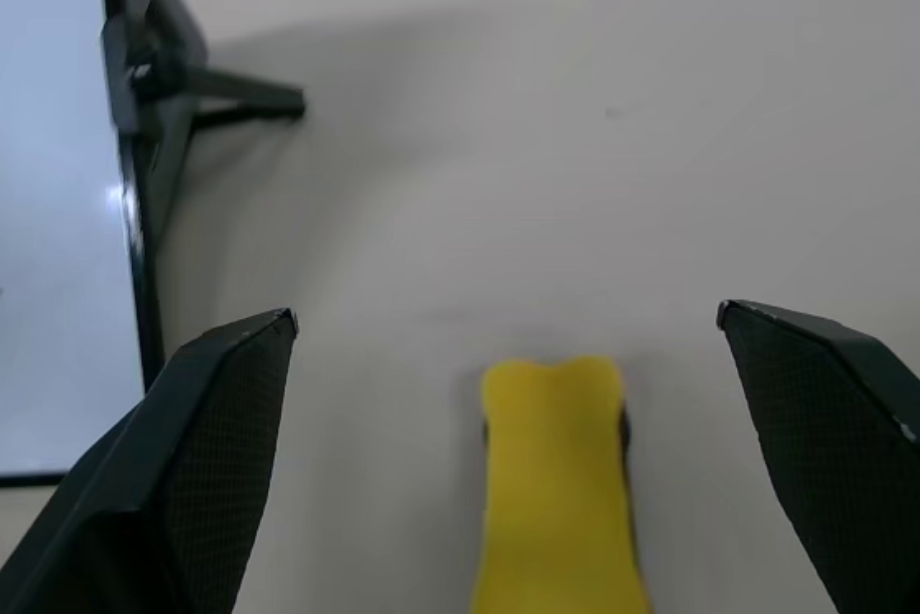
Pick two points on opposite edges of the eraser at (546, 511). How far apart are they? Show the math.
Real size ≈ 3.5 cm
Endpoints: (484, 511), (632, 511)
Size in the image = 632 - 484 = 148 px
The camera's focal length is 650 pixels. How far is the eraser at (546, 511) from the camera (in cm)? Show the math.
Distance = focal length × real size / size in the image = 650 × 3.5 / 148 = 15.4 cm
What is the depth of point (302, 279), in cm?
22.6
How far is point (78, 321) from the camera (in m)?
0.190
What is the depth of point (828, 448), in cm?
7.5
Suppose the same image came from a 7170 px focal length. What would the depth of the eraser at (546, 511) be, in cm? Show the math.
Distance = focal length × real size / size in the image = 7170 × 3.5 / 148 = 169.6 cm
